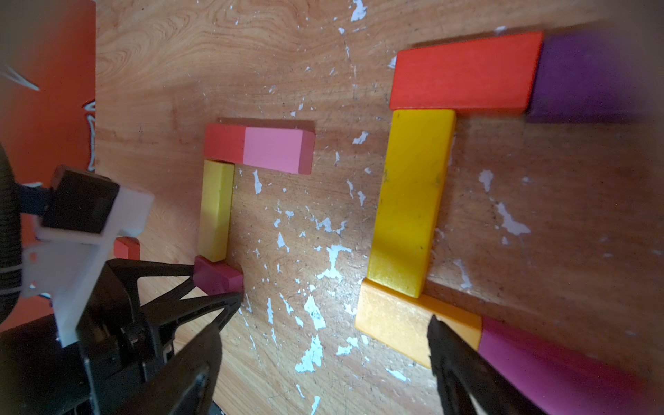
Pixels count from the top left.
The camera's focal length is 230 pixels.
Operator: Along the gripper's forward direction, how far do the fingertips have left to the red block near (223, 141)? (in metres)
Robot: The along-axis distance from the fingertips to the red block near (223, 141) works out to 0.143 metres.
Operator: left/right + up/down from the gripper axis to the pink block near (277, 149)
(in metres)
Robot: Aligning the claw with the pink block near (277, 149) in gripper coordinates takes 0.037 metres to the left and 0.044 metres up.
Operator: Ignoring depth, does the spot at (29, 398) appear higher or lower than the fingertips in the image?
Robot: In the image, the spot at (29, 398) appears lower than the fingertips.
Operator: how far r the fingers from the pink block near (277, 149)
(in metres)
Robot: From the end effector fingertips to the pink block near (277, 149) it is 0.121 metres.
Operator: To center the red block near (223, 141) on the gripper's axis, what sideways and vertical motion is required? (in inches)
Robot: Aligning the claw with the red block near (223, 141) in gripper coordinates takes 3.6 inches to the left and 1.6 inches up.
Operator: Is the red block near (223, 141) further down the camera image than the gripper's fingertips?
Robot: No.
